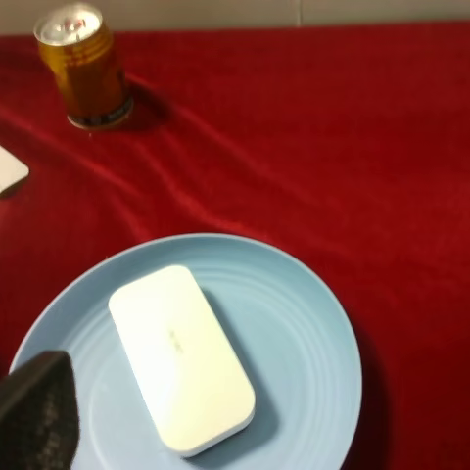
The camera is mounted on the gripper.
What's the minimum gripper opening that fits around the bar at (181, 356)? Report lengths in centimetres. 6.1 centimetres
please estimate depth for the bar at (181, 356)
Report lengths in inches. 15.1 inches
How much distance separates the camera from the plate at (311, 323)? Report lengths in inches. 16.1 inches
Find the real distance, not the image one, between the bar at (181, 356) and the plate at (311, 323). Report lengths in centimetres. 9.0 centimetres
